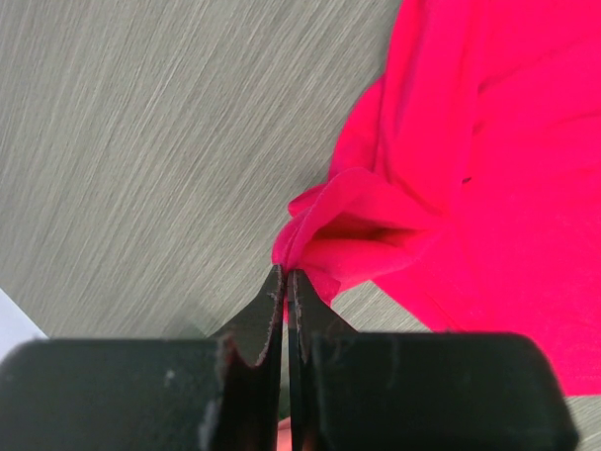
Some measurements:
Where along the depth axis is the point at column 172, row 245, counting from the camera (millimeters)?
394 mm

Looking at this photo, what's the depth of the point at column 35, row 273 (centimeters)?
48.0 cm

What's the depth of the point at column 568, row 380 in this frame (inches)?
11.6 in

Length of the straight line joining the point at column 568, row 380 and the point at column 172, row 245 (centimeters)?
36.3 cm

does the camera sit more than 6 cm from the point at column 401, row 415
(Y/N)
N

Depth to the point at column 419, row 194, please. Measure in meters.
0.274 m

